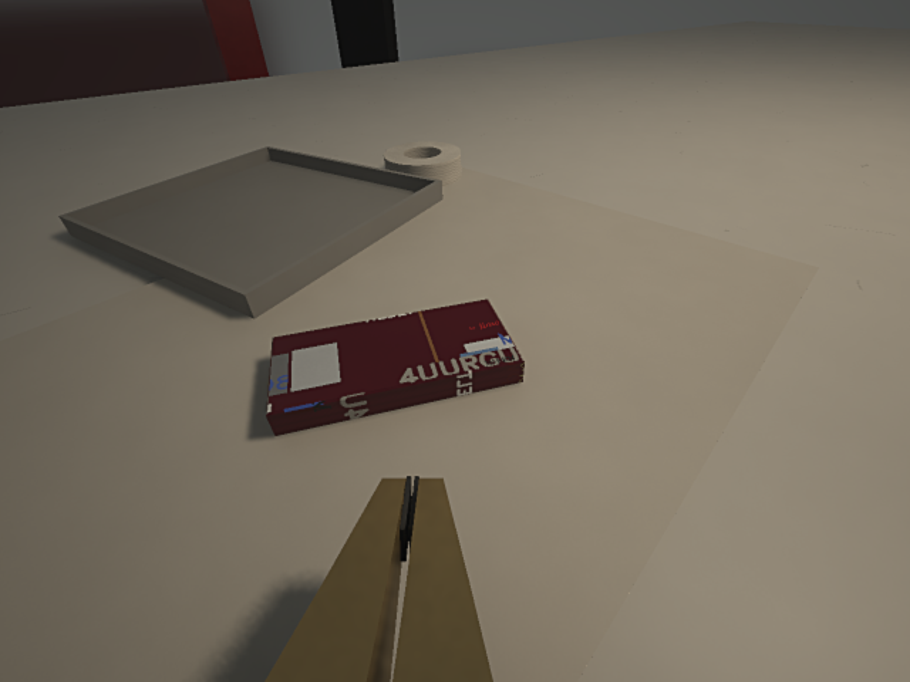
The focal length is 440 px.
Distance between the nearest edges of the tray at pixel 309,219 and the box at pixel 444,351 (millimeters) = 38
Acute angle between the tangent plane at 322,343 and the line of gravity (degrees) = 90
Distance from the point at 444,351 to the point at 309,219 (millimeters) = 184
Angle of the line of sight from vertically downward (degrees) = 50
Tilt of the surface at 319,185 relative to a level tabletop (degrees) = 0
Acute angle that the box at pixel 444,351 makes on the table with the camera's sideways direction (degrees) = 15
